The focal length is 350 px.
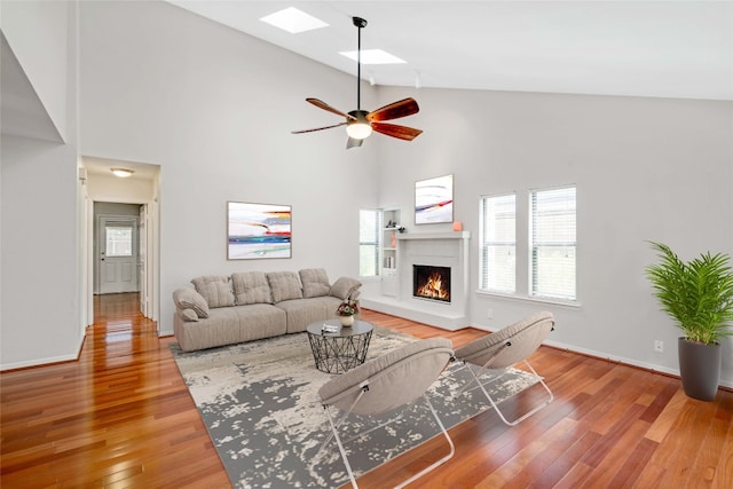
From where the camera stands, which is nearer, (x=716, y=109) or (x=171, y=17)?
(x=716, y=109)

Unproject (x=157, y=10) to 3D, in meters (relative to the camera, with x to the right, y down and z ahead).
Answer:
(-2.95, -3.30, 4.91)

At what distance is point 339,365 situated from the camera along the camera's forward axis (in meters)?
3.87

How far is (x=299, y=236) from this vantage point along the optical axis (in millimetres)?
6406

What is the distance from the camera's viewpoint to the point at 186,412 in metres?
2.84

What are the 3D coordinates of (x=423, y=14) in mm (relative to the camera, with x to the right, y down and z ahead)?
(482, -1957, 2957)

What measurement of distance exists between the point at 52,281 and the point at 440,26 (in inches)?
196

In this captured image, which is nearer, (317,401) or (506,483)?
(506,483)

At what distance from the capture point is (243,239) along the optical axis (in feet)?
18.9

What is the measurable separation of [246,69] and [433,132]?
334 cm

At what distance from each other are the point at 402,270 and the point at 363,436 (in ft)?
14.4

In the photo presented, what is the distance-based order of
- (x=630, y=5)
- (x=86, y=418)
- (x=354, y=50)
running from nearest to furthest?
(x=630, y=5) → (x=86, y=418) → (x=354, y=50)

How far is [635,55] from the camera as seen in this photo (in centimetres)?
261

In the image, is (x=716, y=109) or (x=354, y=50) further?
(x=354, y=50)

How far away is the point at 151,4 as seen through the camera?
4863 mm

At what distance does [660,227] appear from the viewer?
12.2 feet

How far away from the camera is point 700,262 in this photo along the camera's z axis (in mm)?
3266

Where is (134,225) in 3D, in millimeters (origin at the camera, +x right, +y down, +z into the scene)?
(-6553, -550, 9828)

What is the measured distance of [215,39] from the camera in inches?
214

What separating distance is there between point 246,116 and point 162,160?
1530 millimetres

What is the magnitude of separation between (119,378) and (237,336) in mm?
1364

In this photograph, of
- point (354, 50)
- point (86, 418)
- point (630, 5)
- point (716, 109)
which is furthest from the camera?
point (354, 50)

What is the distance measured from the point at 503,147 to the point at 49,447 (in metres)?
5.79
